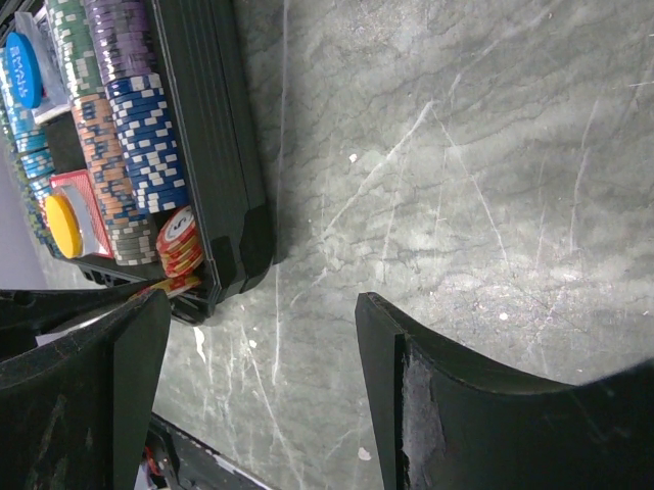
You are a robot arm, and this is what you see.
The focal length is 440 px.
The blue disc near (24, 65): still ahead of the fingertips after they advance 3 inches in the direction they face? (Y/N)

Y.

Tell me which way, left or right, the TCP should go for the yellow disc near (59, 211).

Left.

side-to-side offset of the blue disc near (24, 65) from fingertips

Left 6.5 inches.

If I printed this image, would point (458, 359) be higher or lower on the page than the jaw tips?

Lower.

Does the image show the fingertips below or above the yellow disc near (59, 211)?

Below.

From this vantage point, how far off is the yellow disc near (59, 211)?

12.7 inches.

